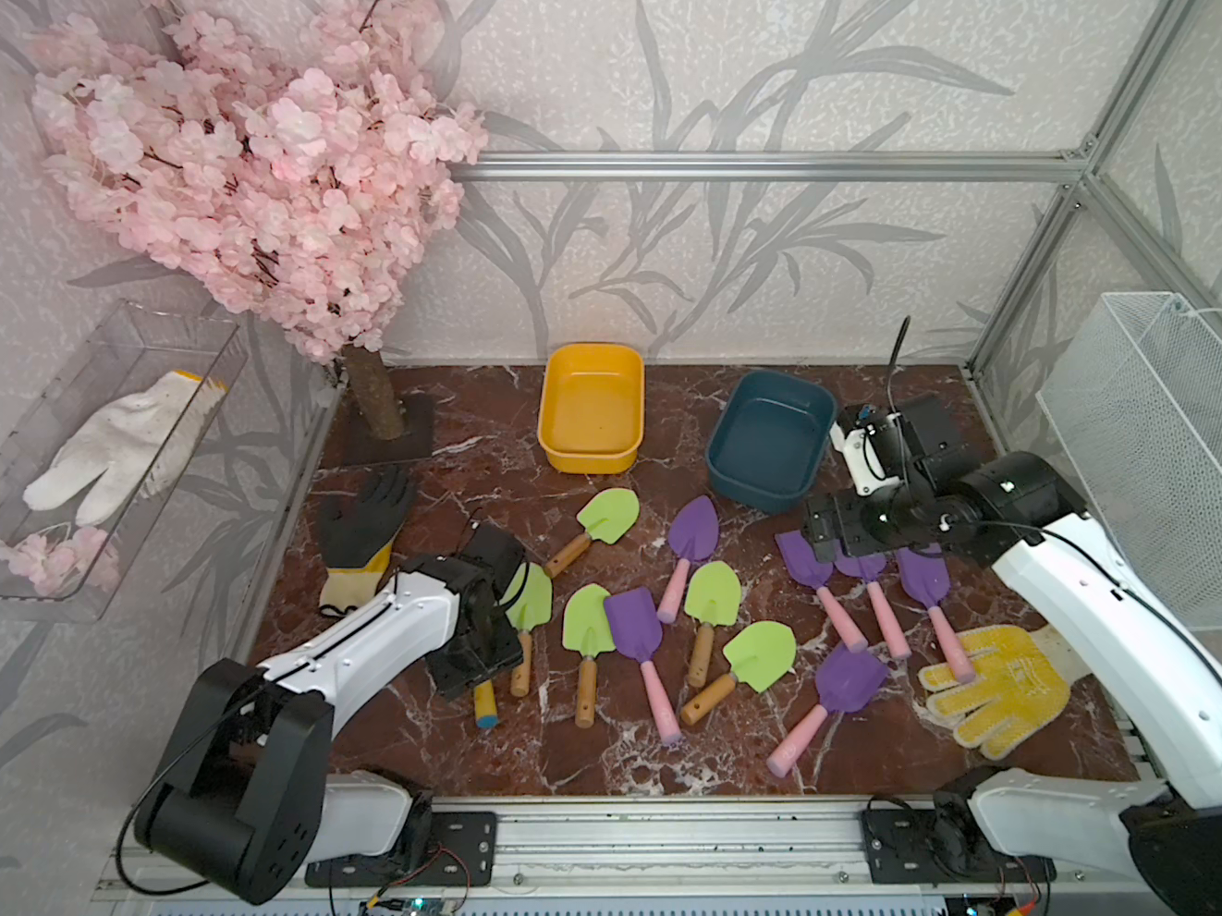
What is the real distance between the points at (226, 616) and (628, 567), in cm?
57.4
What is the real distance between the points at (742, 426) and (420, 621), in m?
0.696
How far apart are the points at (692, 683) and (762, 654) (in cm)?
10.8
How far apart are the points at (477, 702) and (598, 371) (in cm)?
57.3
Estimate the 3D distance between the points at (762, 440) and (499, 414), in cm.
44.6
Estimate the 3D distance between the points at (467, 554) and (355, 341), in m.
0.364
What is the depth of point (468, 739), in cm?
82.9
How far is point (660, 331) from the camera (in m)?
1.225
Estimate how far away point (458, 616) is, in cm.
62.0
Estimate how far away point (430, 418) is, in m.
1.157
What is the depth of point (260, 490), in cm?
105.3
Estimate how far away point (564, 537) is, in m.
1.007
